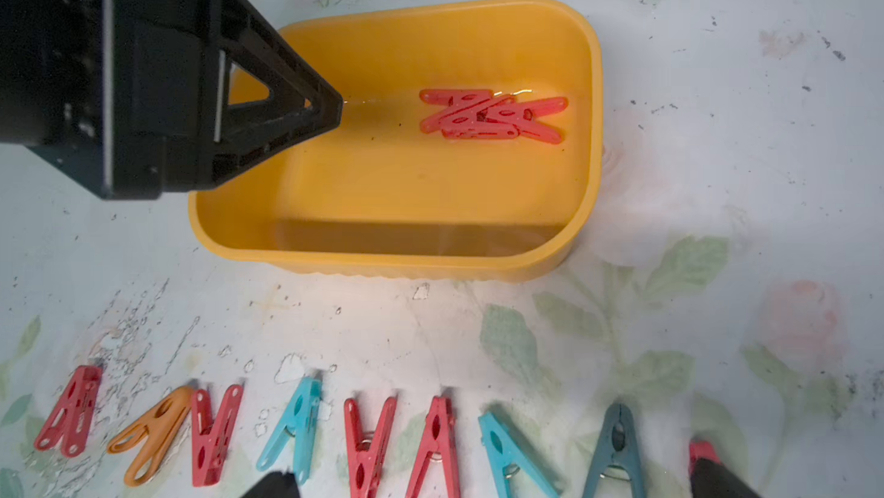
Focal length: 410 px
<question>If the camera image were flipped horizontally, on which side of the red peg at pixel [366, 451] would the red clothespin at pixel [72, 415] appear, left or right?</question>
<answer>right</answer>
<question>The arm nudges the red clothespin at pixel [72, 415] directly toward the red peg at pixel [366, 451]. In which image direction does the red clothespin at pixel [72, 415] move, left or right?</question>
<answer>right</answer>
